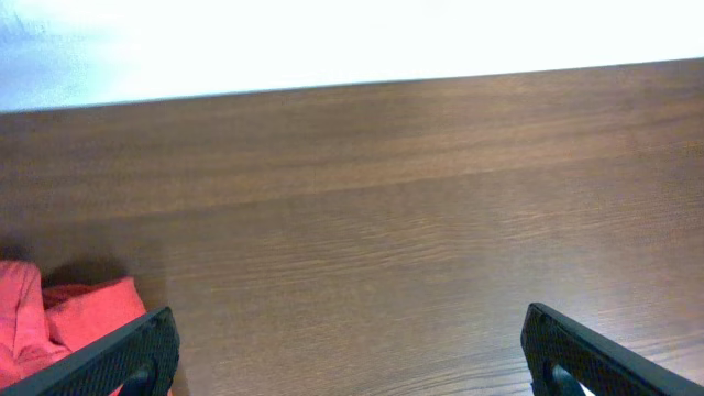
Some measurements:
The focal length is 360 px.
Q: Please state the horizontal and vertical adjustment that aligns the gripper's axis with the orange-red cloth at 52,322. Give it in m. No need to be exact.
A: 0.28 metres to the left / 0.18 metres down.
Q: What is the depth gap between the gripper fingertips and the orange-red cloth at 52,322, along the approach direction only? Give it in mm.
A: Around 177 millimetres.
